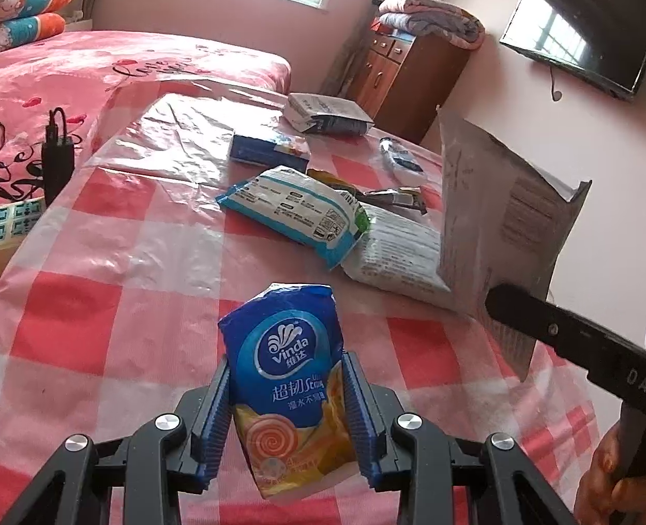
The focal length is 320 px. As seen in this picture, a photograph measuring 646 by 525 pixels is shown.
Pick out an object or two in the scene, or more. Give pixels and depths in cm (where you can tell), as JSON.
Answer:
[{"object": "blue box", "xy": [268, 149], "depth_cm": 26.5}, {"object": "pink bed", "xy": [10, 100]}, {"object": "pink checked table", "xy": [98, 317], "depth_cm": 13.1}, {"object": "wooden cabinet", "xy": [408, 79], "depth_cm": 138.8}, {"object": "grey pouch", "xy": [496, 211], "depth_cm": 13.7}, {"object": "white bag", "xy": [397, 260], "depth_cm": 23.4}]

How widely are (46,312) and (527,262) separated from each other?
24.6 centimetres

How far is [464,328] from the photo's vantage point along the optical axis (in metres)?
0.247

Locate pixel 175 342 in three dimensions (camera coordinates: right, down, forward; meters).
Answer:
(-0.074, 0.040, 0.143)

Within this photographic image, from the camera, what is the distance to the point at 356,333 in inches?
7.70

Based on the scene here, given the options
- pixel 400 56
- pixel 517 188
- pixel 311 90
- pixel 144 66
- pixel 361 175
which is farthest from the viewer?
pixel 311 90

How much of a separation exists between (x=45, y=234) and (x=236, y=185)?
0.149m

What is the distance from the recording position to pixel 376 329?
0.205 m

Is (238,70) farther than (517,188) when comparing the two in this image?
Yes

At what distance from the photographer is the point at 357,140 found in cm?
42.9

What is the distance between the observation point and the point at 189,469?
5.9 centimetres

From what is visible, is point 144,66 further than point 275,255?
Yes

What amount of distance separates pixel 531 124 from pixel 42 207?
1313 mm

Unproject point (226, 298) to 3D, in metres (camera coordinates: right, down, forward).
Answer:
(-0.055, 0.020, 0.175)

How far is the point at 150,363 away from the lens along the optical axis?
13.0cm

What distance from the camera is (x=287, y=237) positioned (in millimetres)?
231

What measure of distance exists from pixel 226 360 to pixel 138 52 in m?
1.219

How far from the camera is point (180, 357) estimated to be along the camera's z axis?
5.49 inches
